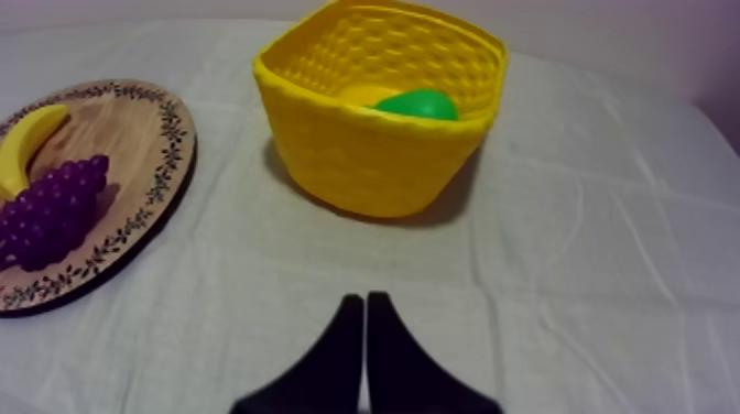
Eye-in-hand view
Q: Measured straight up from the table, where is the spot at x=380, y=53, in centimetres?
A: 4.7 cm.
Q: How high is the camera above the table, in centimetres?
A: 25.9 cm.
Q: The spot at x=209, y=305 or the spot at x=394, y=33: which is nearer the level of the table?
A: The spot at x=209, y=305.
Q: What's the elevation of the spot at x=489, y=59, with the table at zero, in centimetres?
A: 8.4 cm.
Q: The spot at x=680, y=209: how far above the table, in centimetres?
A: 0.0 cm.
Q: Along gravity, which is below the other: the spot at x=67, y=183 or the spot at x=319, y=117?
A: The spot at x=67, y=183.
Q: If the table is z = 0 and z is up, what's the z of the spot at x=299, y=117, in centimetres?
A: 9.1 cm.
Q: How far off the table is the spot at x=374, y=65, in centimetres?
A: 3.2 cm.
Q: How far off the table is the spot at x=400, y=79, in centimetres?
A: 2.1 cm.
